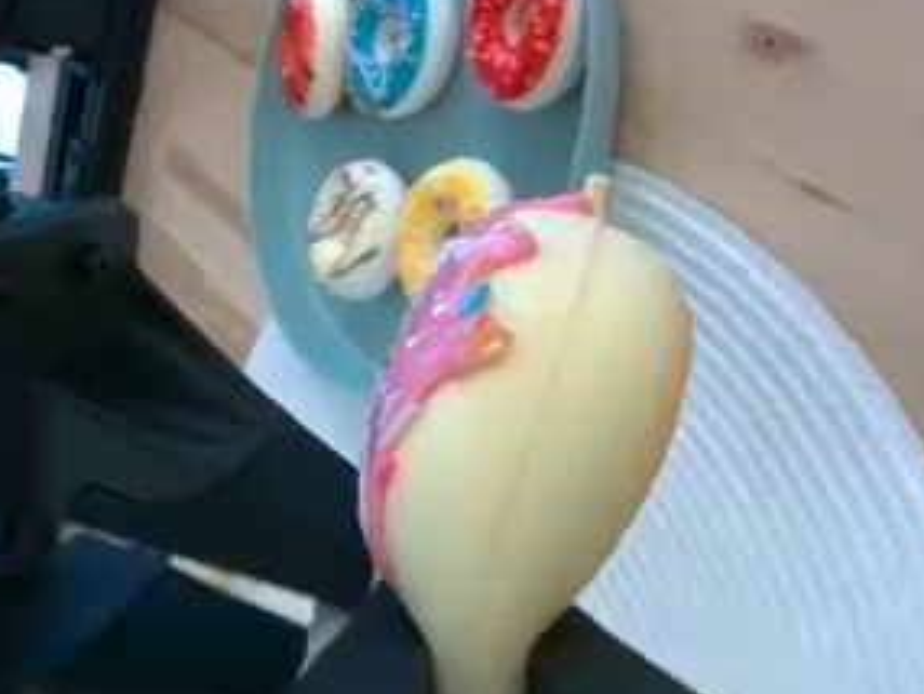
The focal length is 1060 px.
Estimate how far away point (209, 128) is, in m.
0.493
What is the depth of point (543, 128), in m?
0.310
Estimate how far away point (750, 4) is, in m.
0.261
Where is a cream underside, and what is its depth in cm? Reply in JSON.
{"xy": [533, 432], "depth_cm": 9.1}
